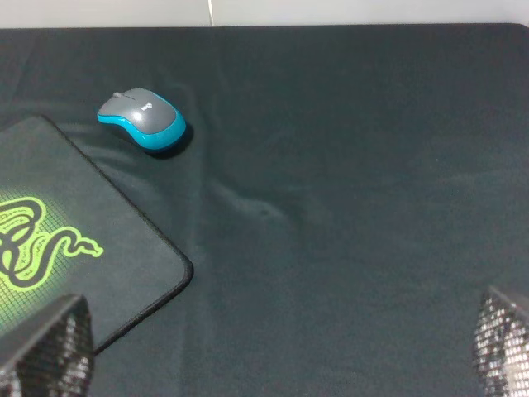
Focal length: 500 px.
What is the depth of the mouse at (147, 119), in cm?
50.6
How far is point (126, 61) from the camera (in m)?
0.591
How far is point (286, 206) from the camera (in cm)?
44.2
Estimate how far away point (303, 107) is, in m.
0.527
